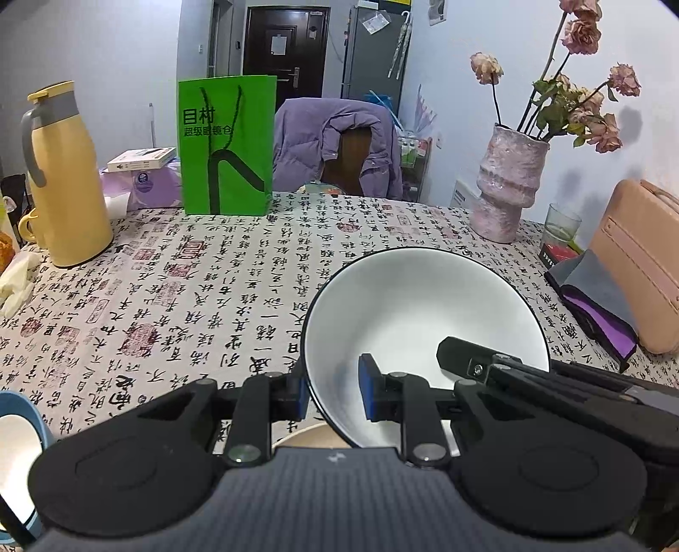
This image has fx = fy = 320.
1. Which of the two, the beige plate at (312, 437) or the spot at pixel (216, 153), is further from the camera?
The spot at pixel (216, 153).
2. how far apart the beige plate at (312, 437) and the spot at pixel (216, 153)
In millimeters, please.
About 516 mm.
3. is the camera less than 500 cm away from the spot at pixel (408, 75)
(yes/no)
Yes.
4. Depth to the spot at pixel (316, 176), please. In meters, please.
About 1.207 m.
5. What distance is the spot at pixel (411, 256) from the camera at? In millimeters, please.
About 167 mm.
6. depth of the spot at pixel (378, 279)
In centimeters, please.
About 16.6 cm.
